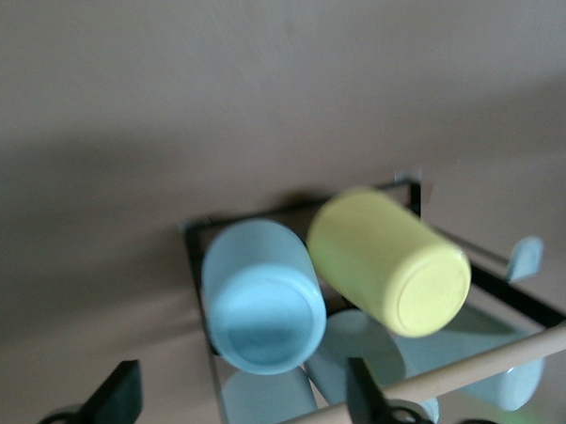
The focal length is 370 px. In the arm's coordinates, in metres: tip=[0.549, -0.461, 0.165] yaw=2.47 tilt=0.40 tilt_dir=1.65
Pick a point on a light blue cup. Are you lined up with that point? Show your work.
Light blue cup: pixel (263, 303)
Going straight down, the gripper lands at: (236, 339)
Offset right in the picture ≈ 0.015 m
Offset up in the picture ≈ 0.018 m
Picture right, in the arm's axes = (cos(yaw), sin(yaw)) = (cos(2.47), sin(2.47)) = (-0.783, 0.622)
Picture up, in the arm's axes = (-sin(yaw), cos(yaw)) = (-0.622, -0.783)
Move = offset right × picture right + offset up × picture up = 0.015 × (-0.783, 0.622) + 0.018 × (-0.622, -0.783) = (-0.023, -0.005) m
Goal = tip + move = (0.549, -0.461) + (-0.023, -0.005) = (0.526, -0.466) m
Distance to move = √((-0.023)² + (-0.005)²) = 0.024 m
Lined up (within 0.02 m)? 0.024 ≥ 0.02, so no
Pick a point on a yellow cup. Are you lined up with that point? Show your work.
Yellow cup: pixel (392, 264)
Going straight down, the gripper lands at: (236, 339)
Offset right in the picture ≈ 0.086 m
Offset up in the picture ≈ 0.028 m
Picture right, in the arm's axes = (cos(yaw), sin(yaw)) = (cos(2.47), sin(2.47)) = (-0.783, 0.622)
Picture up, in the arm's axes = (-sin(yaw), cos(yaw)) = (-0.622, -0.783)
Move = offset right × picture right + offset up × picture up = 0.086 × (-0.783, 0.622) + 0.028 × (-0.622, -0.783) = (-0.085, 0.032) m
Goal = tip + move = (0.549, -0.461) + (-0.085, 0.032) = (0.464, -0.429) m
Distance to move = √((-0.085)² + 0.032²) = 0.091 m
Lined up (within 0.02 m)? 0.091 ≥ 0.02, so no
